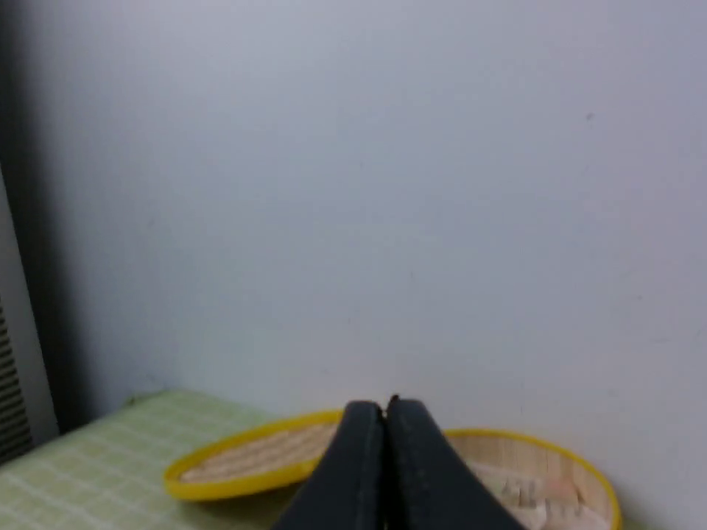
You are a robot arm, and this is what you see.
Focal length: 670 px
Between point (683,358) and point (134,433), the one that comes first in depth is point (683,358).
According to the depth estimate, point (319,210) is 33 inches from the camera.
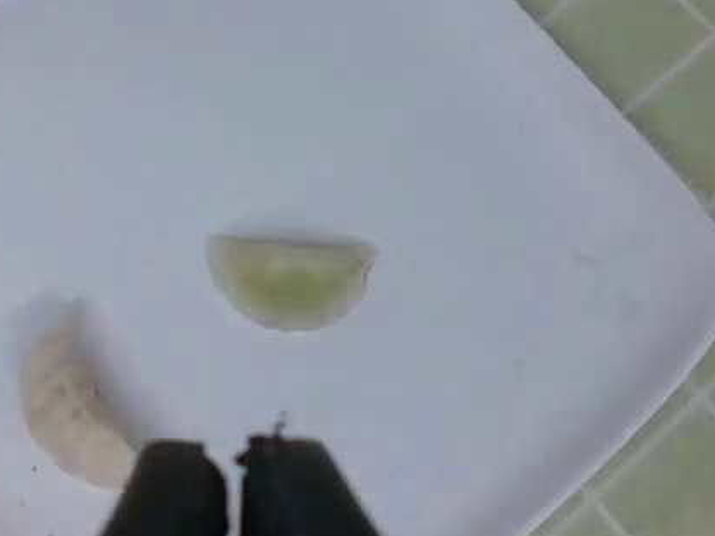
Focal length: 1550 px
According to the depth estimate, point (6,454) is 17 inches from the camera.
